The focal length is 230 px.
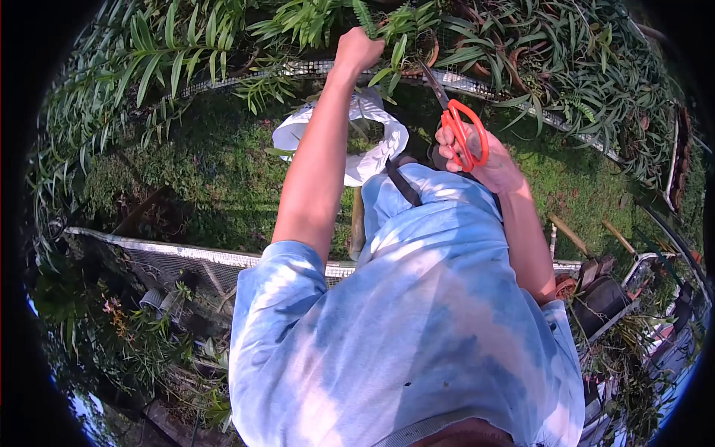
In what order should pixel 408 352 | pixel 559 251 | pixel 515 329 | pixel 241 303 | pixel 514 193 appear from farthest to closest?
pixel 559 251, pixel 514 193, pixel 241 303, pixel 515 329, pixel 408 352

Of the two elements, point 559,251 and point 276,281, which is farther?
point 559,251

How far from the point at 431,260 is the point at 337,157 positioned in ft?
0.608

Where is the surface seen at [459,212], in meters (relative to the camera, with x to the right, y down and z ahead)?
(0.141, -0.026, 0.344)

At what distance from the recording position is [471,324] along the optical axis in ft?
0.647

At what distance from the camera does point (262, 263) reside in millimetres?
266

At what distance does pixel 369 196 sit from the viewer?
486 mm

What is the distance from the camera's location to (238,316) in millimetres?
234

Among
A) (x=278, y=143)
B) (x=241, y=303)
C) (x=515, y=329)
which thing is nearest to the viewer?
(x=515, y=329)

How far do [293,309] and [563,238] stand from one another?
2.106 metres

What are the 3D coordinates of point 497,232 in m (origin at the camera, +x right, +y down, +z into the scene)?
(0.205, 0.005, 0.333)

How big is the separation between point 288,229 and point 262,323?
0.128 metres

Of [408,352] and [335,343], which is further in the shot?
[335,343]

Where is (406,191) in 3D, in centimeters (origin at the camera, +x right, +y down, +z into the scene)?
(6.5, -6.8, 40.9)

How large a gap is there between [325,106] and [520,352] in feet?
1.270

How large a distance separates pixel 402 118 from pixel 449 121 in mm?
952

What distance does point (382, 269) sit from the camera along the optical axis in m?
0.287

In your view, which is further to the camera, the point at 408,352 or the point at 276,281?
the point at 276,281

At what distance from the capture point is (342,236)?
1466 millimetres

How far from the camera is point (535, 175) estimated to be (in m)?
1.222

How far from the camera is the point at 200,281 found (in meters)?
0.787

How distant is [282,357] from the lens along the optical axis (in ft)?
0.561

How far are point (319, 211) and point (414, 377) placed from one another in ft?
0.750
